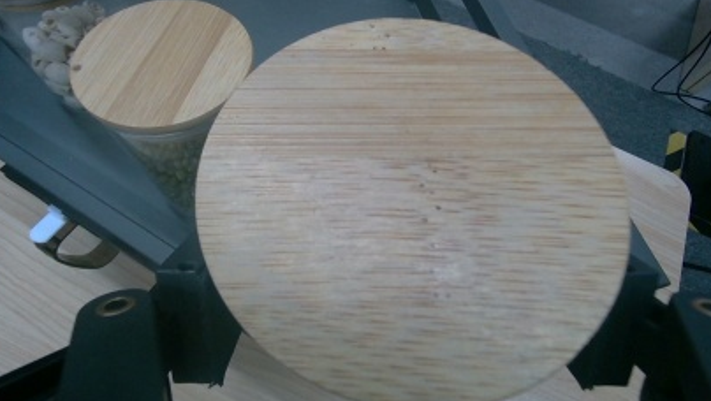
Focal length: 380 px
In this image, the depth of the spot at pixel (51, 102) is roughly 22.5 cm.
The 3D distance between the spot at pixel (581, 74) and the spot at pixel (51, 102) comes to 145.4 cm.
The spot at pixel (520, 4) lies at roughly 141.6 cm from the camera.
